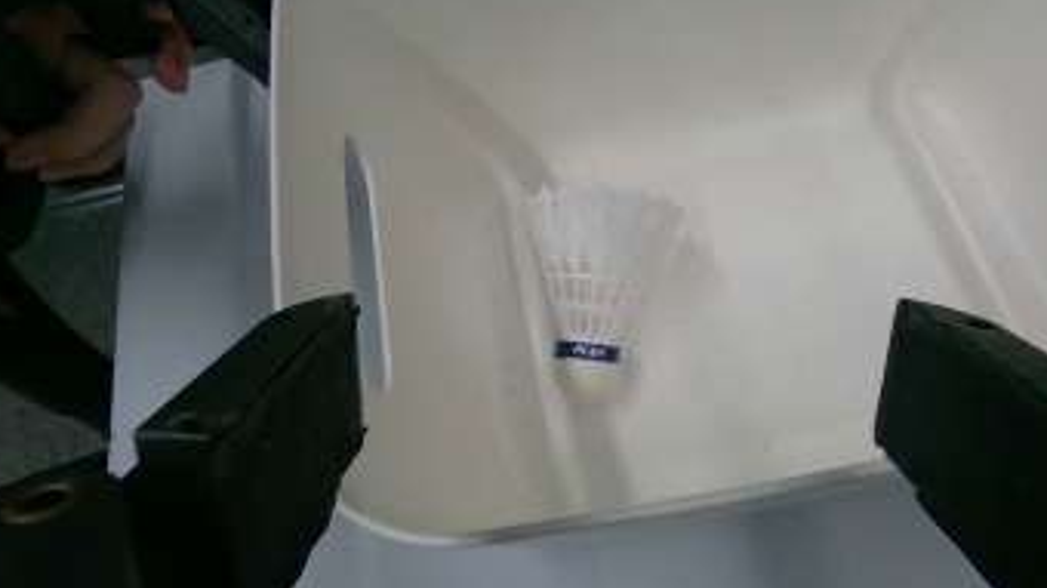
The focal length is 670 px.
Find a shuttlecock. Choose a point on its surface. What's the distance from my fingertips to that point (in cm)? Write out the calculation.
Where the fingertips would meet: at (606, 319), depth: about 11.2 cm
Shuttlecock: at (602, 226), depth: about 24.7 cm
Forward = object depth - fingertip depth = 24.7 - 11.2 = 13.5 cm
Right of the fingertips: about 0.9 cm
Down from the fingertips: about -2.6 cm
Total distance = sqrt(forward^2 + right^2 + down^2) = sqrt(13.5^2 + 0.9^2 + (-2.6)^2) = 13.8 cm
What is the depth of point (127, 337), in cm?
31.1
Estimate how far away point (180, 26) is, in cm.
23.6
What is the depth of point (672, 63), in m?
0.28
